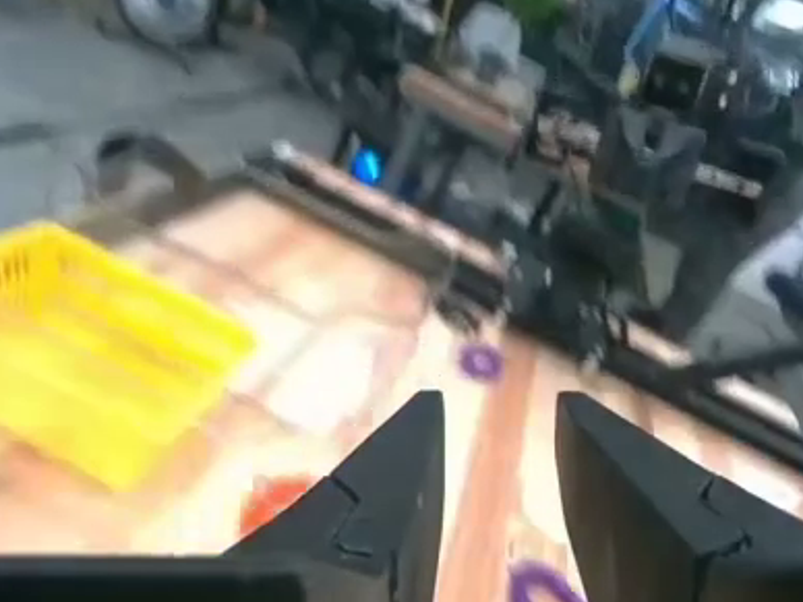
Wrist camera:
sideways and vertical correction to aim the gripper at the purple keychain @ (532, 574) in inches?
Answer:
1.8 inches right, then 9.5 inches down.
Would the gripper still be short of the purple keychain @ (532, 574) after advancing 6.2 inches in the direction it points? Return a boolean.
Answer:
True
